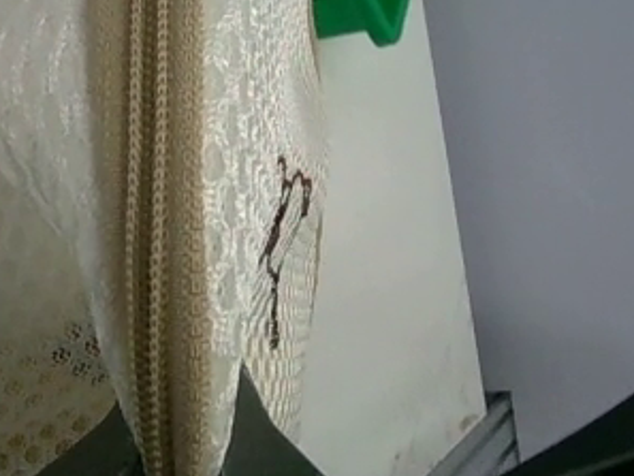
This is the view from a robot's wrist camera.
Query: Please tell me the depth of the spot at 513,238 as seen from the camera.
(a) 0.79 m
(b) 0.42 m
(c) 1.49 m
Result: (a)
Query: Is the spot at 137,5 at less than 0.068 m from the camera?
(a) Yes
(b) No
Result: (b)
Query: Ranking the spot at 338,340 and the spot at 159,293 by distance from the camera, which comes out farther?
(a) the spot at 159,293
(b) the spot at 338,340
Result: (b)
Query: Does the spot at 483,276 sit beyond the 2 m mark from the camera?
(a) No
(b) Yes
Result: (a)
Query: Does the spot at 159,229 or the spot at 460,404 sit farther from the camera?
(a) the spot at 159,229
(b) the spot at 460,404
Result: (b)
